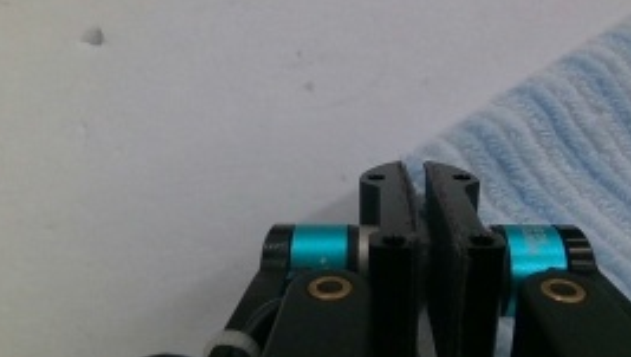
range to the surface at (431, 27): 16 cm
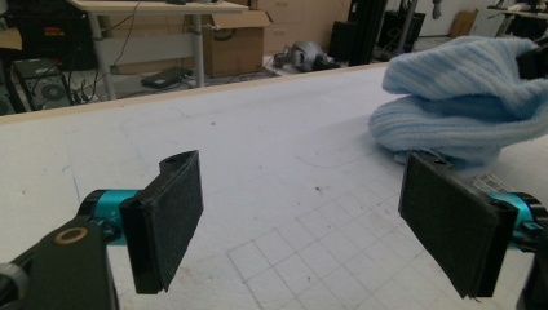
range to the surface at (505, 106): 24 cm
